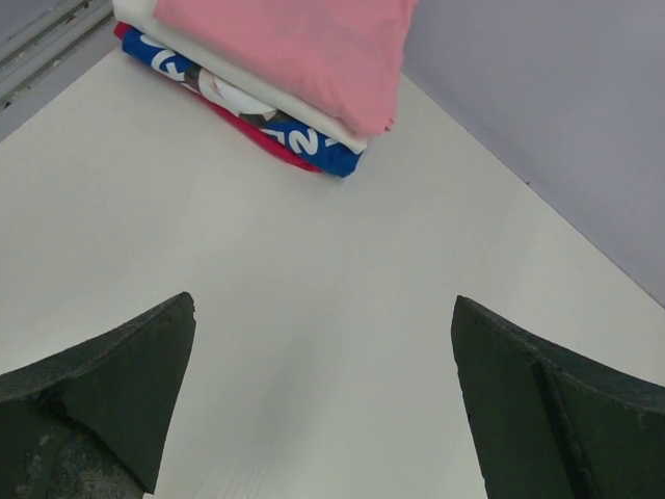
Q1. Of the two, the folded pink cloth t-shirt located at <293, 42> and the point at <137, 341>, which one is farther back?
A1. folded pink cloth t-shirt located at <293, 42>

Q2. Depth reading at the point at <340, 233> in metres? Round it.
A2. 0.46

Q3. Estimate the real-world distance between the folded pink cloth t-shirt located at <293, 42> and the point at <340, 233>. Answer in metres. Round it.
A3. 0.18

